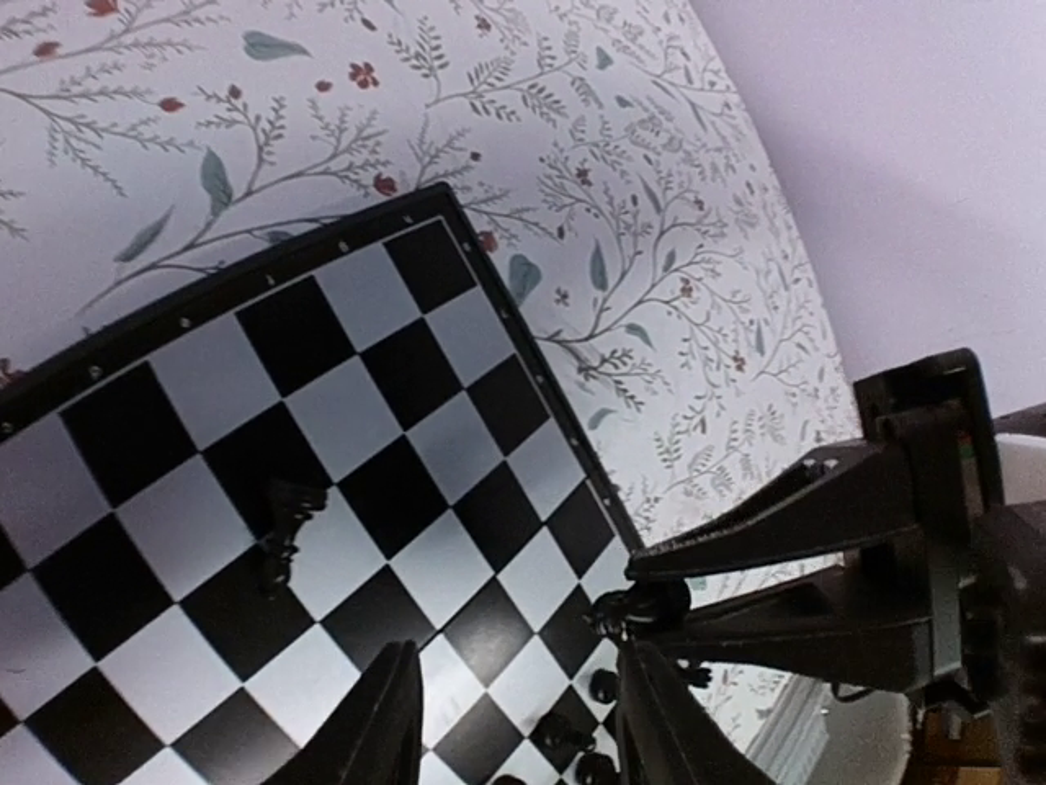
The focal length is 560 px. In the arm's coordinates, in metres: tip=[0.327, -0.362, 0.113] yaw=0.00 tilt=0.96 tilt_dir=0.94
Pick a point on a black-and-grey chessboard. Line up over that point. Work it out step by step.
Black-and-grey chessboard: at (362, 363)
Where the gripper would land: (335, 609)
Offset right in the picture: about 0.004 m
Offset up in the picture: about 0.081 m
Picture right, in the arm's axes = (cos(yaw), sin(yaw)) = (cos(0.00), sin(0.00)) = (1.000, 0.000)
Picture up, in the arm's axes = (-sin(yaw), cos(yaw)) = (0.000, 1.000)
Move = offset right * picture right + offset up * picture up = 0.004 * (1.000, 0.000) + 0.081 * (0.000, 1.000) = (0.004, 0.081) m
Target = tip + move = (0.327, -0.362) + (0.004, 0.081) = (0.331, -0.281) m
Distance to move = sqrt(0.004^2 + 0.081^2) = 0.081 m
Lined up to begin with (within 0.02 m)? 0.081 >= 0.02, so no
